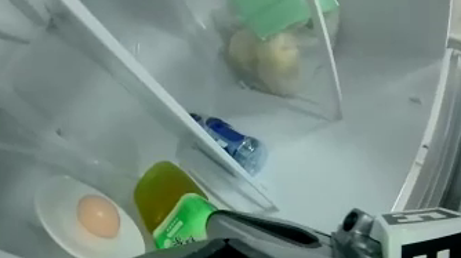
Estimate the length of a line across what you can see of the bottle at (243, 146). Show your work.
True span ≈ 14.0 cm
Opposite edges: (211, 117), (263, 165)
Span in the image = √((263 − 211)² + (165 − 117)²) = 71 px
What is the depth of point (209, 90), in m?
0.49
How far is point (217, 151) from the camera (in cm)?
18.9
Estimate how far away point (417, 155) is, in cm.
25.5
